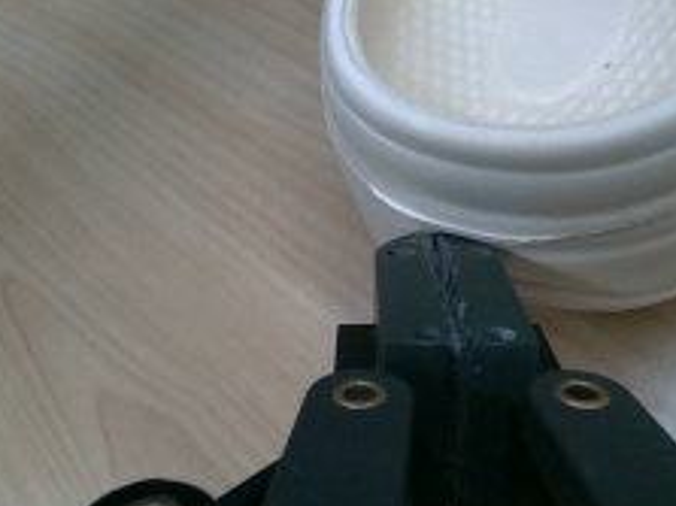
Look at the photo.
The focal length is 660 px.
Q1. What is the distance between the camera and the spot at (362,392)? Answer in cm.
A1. 7.4 cm

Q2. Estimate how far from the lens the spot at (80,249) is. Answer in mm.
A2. 200 mm

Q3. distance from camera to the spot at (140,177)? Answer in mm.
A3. 206 mm

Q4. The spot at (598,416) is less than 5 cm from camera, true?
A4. no

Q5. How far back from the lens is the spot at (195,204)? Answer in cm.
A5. 19.3 cm

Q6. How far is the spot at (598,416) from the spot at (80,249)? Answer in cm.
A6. 16.9 cm

